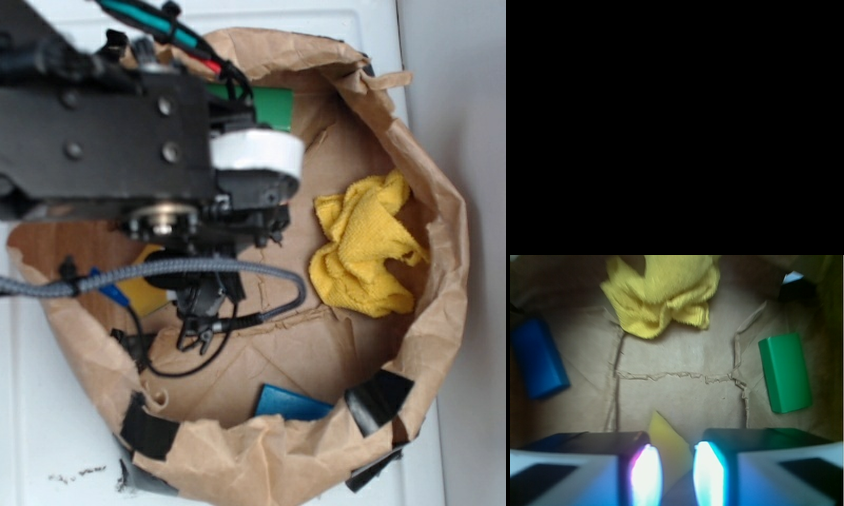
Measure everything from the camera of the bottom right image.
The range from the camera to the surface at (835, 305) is 3.8 inches.
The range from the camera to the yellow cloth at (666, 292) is 4.4 inches.
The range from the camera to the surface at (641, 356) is 5.9 inches.
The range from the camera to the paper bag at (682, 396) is 5.8 inches.
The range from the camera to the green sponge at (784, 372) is 5.2 inches.
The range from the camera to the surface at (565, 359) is 5.8 inches.
